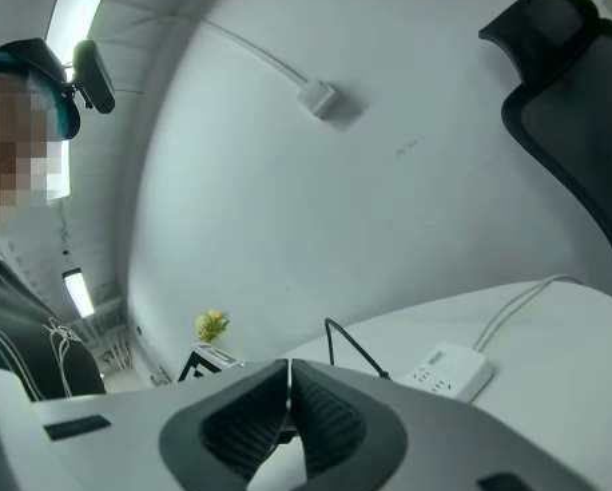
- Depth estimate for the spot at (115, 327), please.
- 280.3 cm
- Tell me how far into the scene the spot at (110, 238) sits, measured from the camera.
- 178.5 cm
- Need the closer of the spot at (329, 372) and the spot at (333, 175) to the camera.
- the spot at (329, 372)
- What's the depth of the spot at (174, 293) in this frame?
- 131.9 cm
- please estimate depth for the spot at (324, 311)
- 71.5 cm
